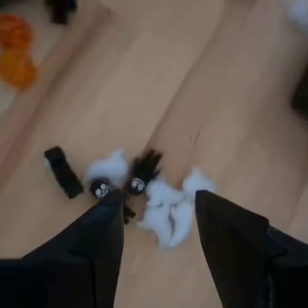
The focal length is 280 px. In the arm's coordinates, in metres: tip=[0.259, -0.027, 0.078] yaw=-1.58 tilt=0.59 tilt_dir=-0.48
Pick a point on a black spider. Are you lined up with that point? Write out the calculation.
Black spider: at (144, 164)
Going straight down, the gripper lands at: (118, 204)
Offset right in the image ~ 0.017 m
Offset up in the image ~ 0.027 m
Image right, in the arm's axes = (cos(yaw), sin(yaw)) = (cos(-1.58), sin(-1.58)) = (-0.009, -1.000)
Image up, in the arm's axes = (-sin(yaw), cos(yaw)) = (1.000, -0.009)
Move = offset right * image right + offset up * image up = 0.017 * (-0.009, -1.000) + 0.027 * (1.000, -0.009) = (0.027, -0.017) m
Target = tip + move = (0.259, -0.027) + (0.027, -0.017) = (0.286, -0.044) m
Length of the move = sqrt(0.027**2 + (-0.017)**2) = 0.032 m
Lined up (within 0.02 m)? 0.032 >= 0.02, so no
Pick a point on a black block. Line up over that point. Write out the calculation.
Black block: at (63, 171)
Going straight down, the gripper lands at: (118, 204)
Offset right in the image ~ -0.037 m
Offset up in the image ~ 0.021 m
Image right, in the arm's axes = (cos(yaw), sin(yaw)) = (cos(-1.58), sin(-1.58)) = (-0.009, -1.000)
Image up, in the arm's axes = (-sin(yaw), cos(yaw)) = (1.000, -0.009)
Move = offset right * image right + offset up * image up = -0.037 * (-0.009, -1.000) + 0.021 * (1.000, -0.009) = (0.021, 0.037) m
Target = tip + move = (0.259, -0.027) + (0.021, 0.037) = (0.280, 0.010) m
Length of the move = sqrt(0.021**2 + 0.037**2) = 0.043 m
Lined up before moving (within 0.02 m)? 0.043 >= 0.02, so no
